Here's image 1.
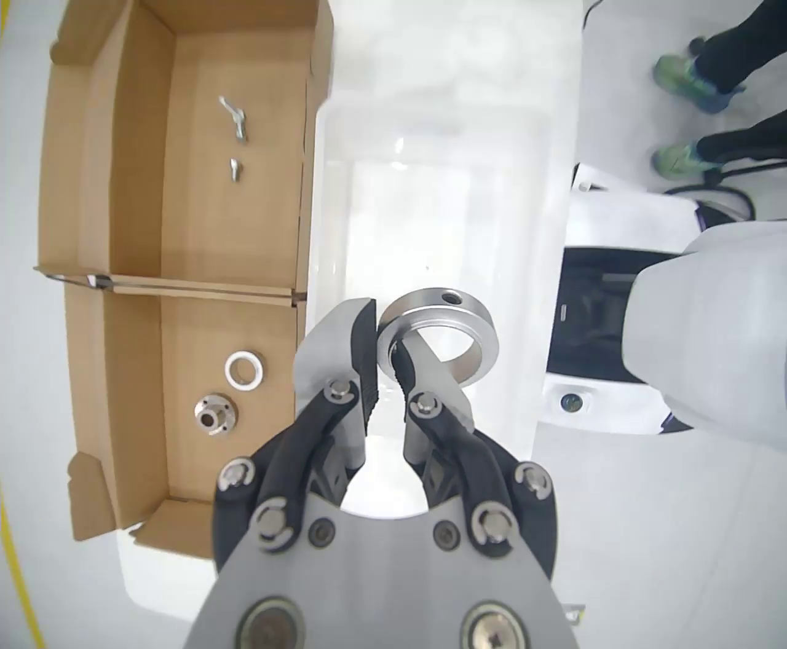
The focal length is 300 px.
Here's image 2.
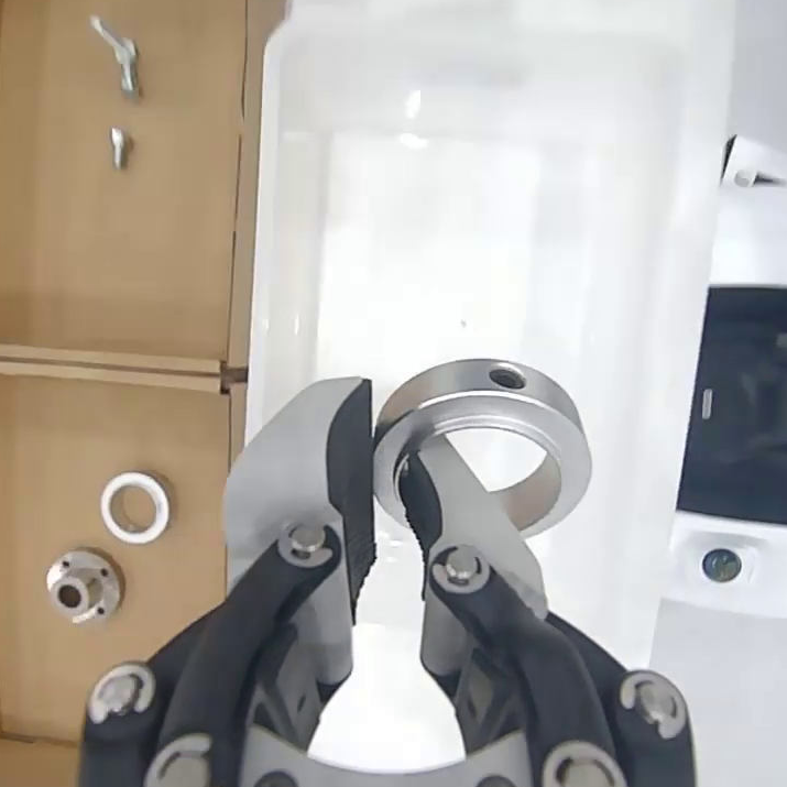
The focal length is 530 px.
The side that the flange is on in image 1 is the left.
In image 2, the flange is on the left.
